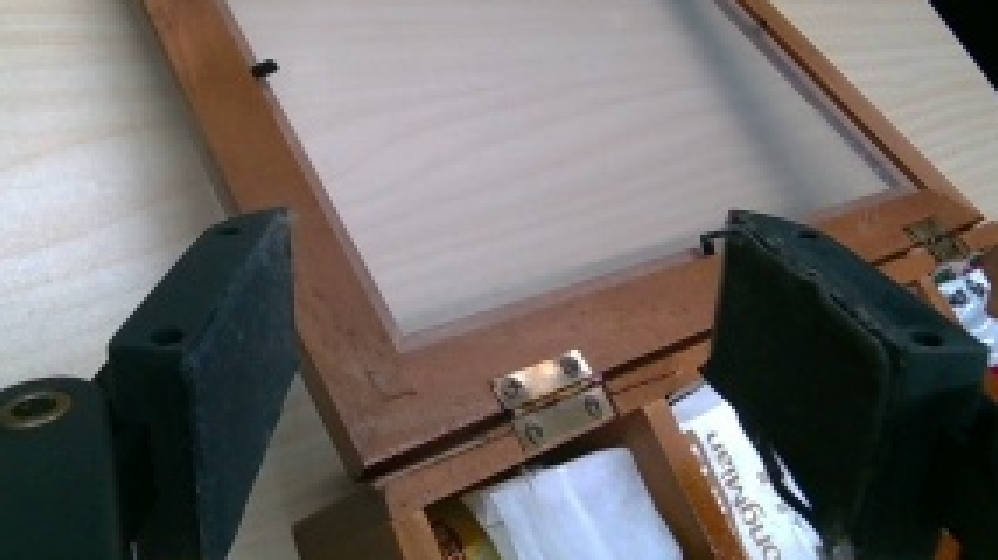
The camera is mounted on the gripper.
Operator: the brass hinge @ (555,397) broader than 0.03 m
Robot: No
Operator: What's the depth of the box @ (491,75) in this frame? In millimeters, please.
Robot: 266 mm
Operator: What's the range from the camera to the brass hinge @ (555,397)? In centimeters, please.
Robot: 15.1 cm
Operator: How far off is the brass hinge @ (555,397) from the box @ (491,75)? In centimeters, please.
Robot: 14.4 cm
